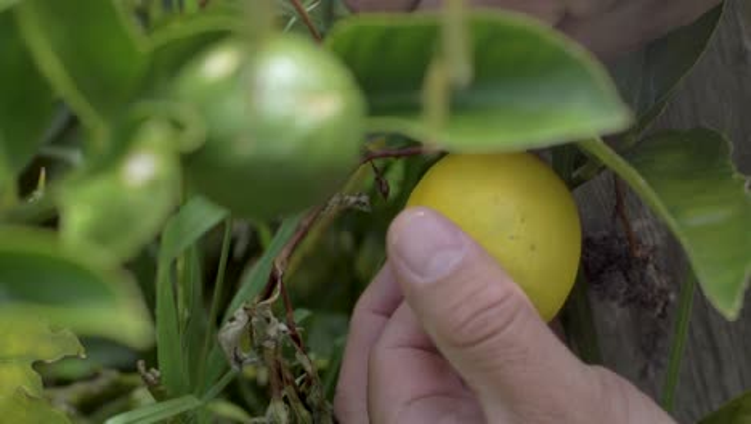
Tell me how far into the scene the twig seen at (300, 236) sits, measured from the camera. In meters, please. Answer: About 0.68 meters.
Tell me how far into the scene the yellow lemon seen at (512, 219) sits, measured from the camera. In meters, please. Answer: About 0.60 meters.
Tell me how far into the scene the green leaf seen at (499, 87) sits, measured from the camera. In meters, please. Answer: About 0.44 meters.
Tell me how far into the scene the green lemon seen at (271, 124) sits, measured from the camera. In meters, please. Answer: About 0.41 meters.
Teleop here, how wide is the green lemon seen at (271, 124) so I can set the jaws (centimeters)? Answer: About 4 centimeters.
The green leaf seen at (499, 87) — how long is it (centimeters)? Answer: About 7 centimeters.
